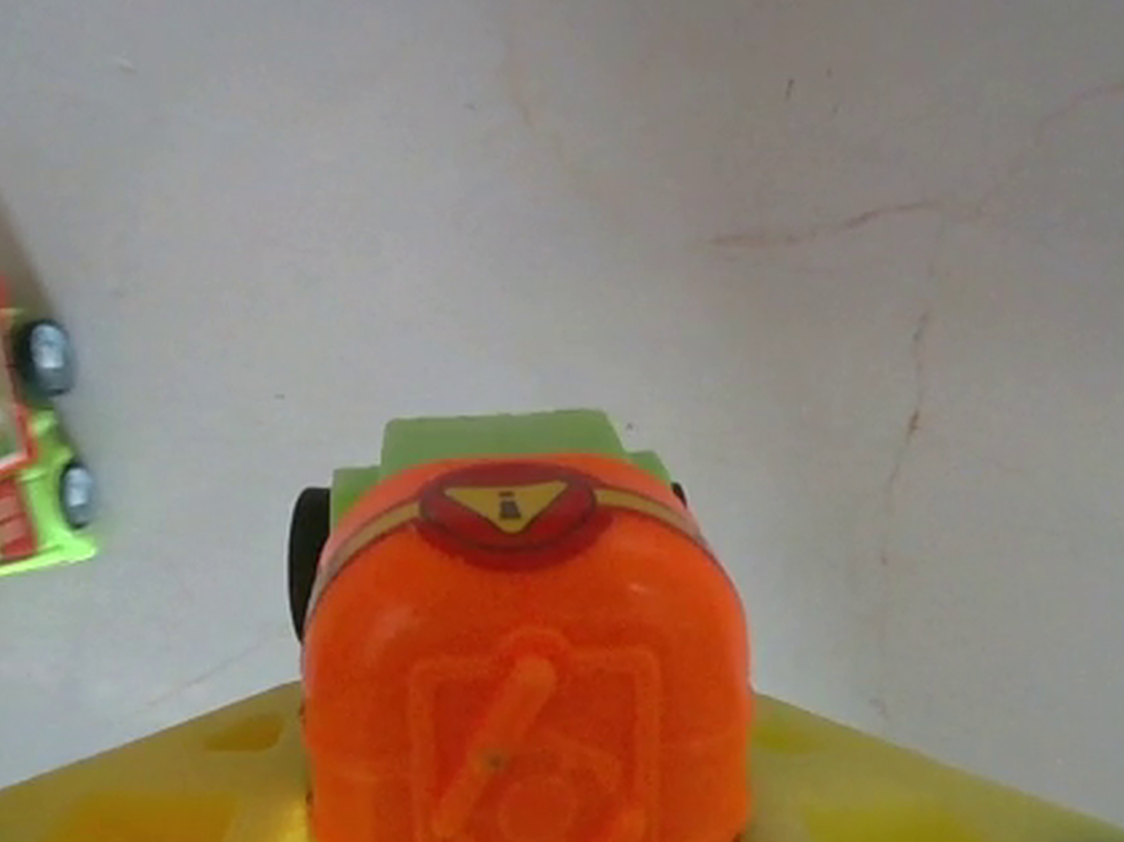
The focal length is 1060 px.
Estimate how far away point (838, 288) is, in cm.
17.1
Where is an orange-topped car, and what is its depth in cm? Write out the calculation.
Pixel: (519, 615)
Opposite edges: (304, 715), (749, 691)
Apparent size = sqrt((749 - 304)^2 + (715 - 691)^2) = 446 px
Actual size: about 2.8 cm
Distance from the camera = focal length * actual size / apparent size = 1060 * 2.8 / 446 = 6.7 cm
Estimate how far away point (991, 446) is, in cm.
17.2
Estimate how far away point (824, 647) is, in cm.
17.6
